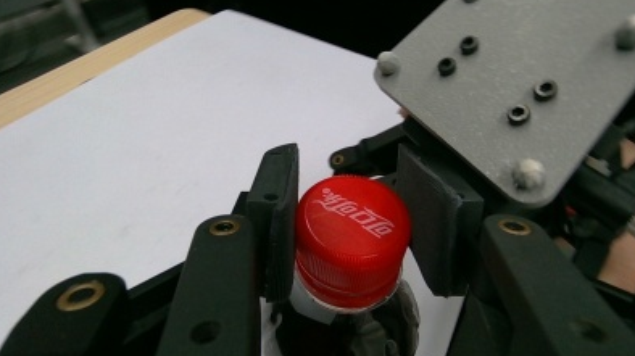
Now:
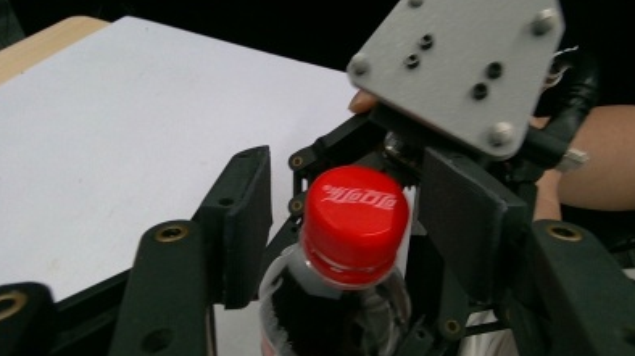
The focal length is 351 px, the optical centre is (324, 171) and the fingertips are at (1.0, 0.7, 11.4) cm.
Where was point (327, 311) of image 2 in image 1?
[322, 336]
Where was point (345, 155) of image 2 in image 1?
[393, 166]
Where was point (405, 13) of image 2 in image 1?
[455, 9]
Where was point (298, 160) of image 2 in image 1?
[339, 158]
